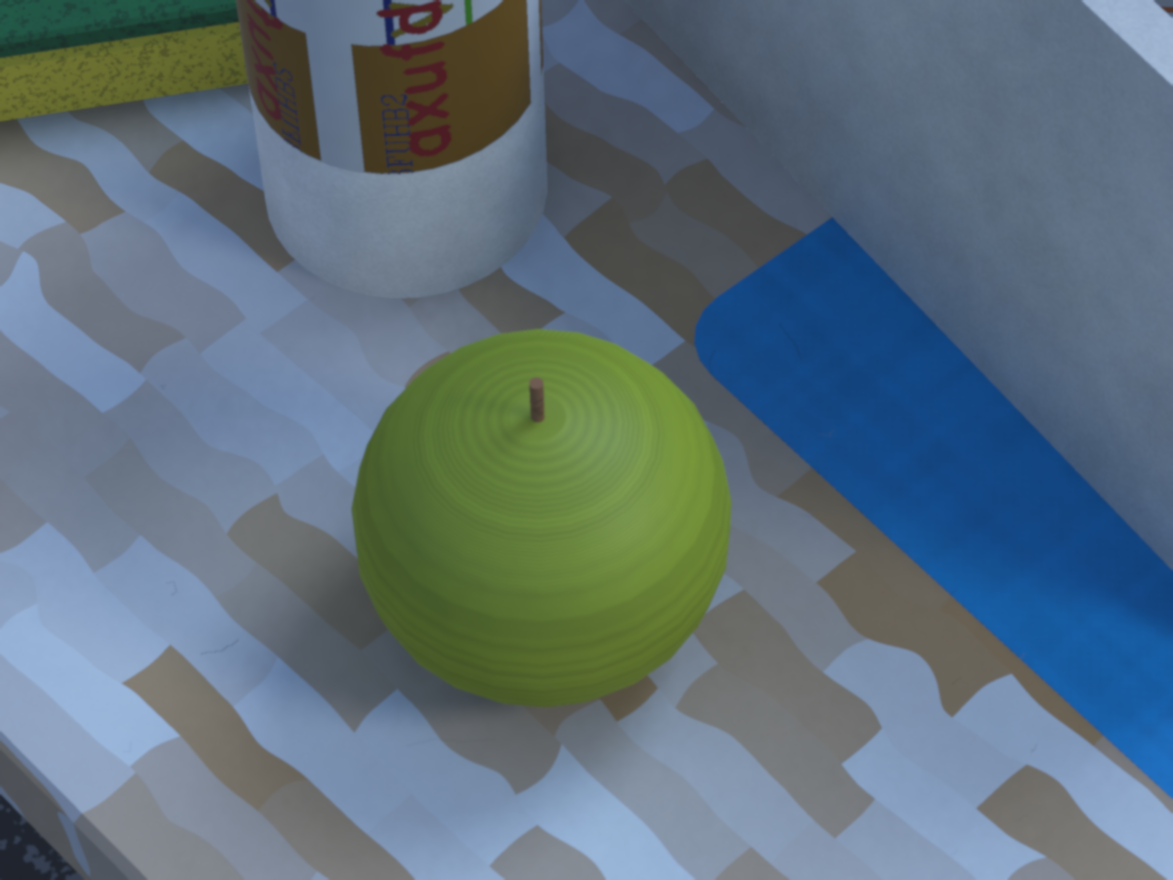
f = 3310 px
In camera coordinates, the spot at pixel (54, 259) has a depth of 27 in.
The depth of the spot at pixel (1129, 119) is 23 in.
Between the spot at pixel (602, 429) and the spot at pixel (594, 325), the greater distance from the camera belongs to the spot at pixel (594, 325).
Along the camera's viewing axis, the spot at pixel (1053, 93) is 23 in out.
Going straight from the spot at pixel (602, 429) to the spot at pixel (404, 375) covers 4 in.
The camera is separated from the spot at pixel (404, 375) by 27 in.
The estimated depth of the spot at pixel (1050, 342) from the camera is 25 in.
